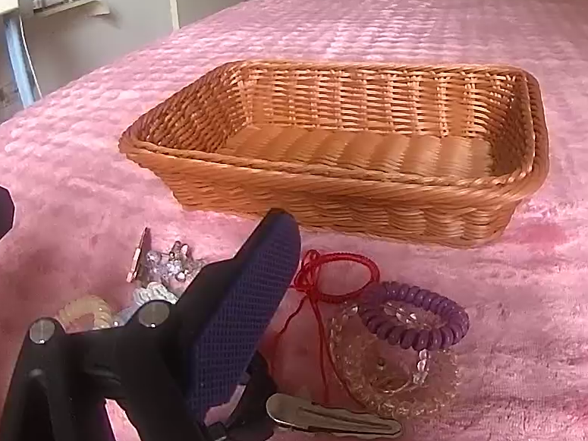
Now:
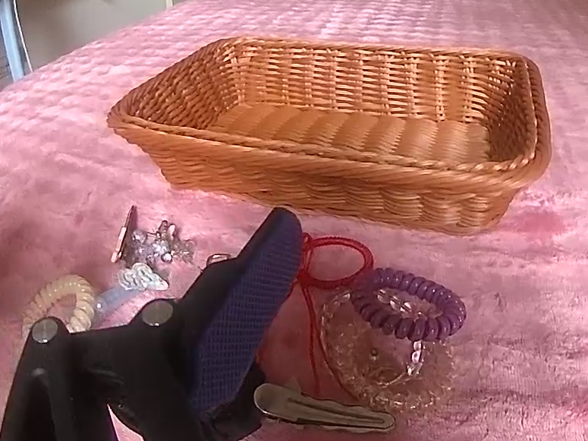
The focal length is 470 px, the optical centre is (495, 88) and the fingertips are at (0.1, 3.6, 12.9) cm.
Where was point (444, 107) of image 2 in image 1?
[448, 123]
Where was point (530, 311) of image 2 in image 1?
[533, 319]
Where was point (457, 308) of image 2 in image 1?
[460, 318]
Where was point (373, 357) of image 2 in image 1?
[380, 366]
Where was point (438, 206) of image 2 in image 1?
[442, 221]
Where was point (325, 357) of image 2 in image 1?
[335, 368]
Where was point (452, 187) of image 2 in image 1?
[453, 202]
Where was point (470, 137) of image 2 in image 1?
[473, 151]
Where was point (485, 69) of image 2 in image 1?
[486, 84]
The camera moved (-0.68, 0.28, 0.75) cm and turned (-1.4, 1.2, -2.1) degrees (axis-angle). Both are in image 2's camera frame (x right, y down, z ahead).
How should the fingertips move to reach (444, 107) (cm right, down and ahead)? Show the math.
Same point in image 1: (448, 123)
Lens distortion: small
Without the rotation = (448, 123) rotated by (1.4, -1.2, 2.1) degrees = (437, 110)
Parallax in x = 437 - 444 = -7 px, too small to triangulate
Depth by eye: about 39.1 cm
Right of the camera = (x - centre x) * depth / focal length = (444 - 495) * 39.1 / 470 = -4.2 cm
Down from the camera = (y - centre y) * depth / focal length = (107 - 88) * 39.1 / 470 = 1.6 cm
From the fingertips = (right, down, depth) - fingertips = (-4.2, 1.6, 39.1) - (0.1, 3.6, 12.9) = (-4.3, -2.0, 26.2) cm
If I closed now, would that point be between the fingertips? no
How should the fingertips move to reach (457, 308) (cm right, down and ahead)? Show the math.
Same point in image 1: (460, 318)
Lens distortion: significant, but it mostly cancels in the depth
Without the rotation = (460, 318) rotated by (1.4, -1.2, 2.1) degrees = (442, 303)
Parallax in x = 442 - 457 = -15 px
Pixels from centre = 442 - 495 = -53 px
Depth = (focal length * move right - pixels from centre * move ahead) / parallax = (470 * (-0.68) - (-53) * 0.75) / (-15) = (-319.6 - (-39.75)) / (-15) = -279.85 / (-15) = 18.7 cm
Right of the camera: about -1.6 cm
Down from the camera: about 9.5 cm
From the fingertips = (right, down, depth) - fingertips = (-1.6, 9.5, 18.7) - (0.1, 3.6, 12.9) = (-1.7, 5.9, 5.8) cm
If I closed now, would that point be between the fingertips? no
